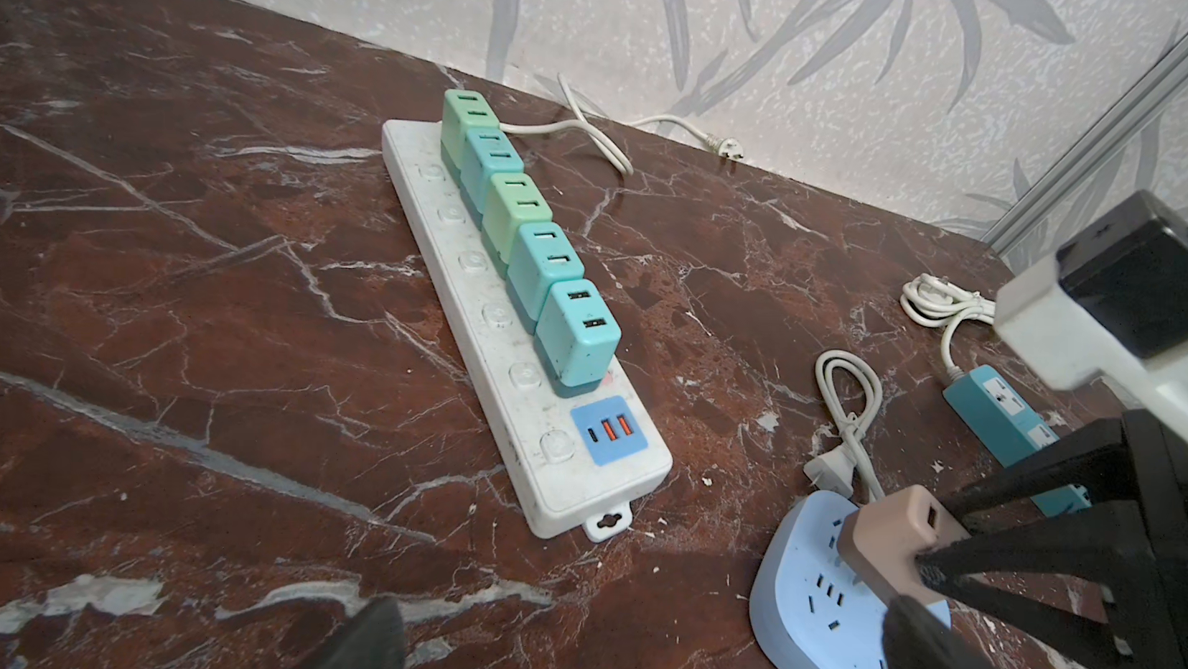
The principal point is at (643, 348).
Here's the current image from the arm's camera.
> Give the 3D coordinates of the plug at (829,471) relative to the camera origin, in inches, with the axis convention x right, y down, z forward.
[4.9, 2.9, 12.6]
